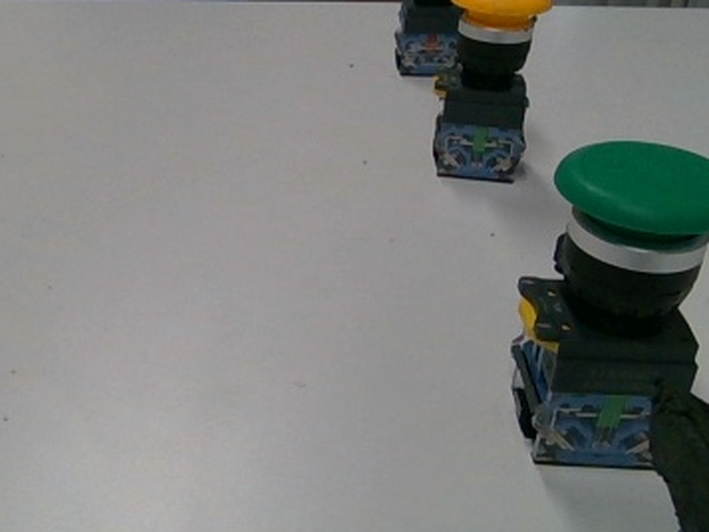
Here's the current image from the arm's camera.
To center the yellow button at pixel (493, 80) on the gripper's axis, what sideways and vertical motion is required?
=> Right by 9.2 centimeters and down by 3.6 centimeters
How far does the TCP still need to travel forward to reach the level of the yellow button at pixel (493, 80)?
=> 23.1 centimeters
